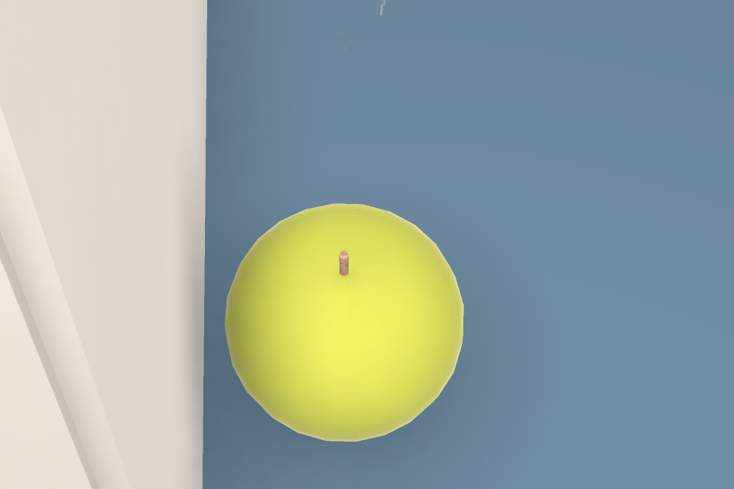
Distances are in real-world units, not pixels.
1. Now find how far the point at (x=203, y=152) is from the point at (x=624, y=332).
around 0.144 m
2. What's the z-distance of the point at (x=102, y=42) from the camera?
around 0.302 m
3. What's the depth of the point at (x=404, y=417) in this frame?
around 0.478 m
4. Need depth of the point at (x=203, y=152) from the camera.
around 0.545 m
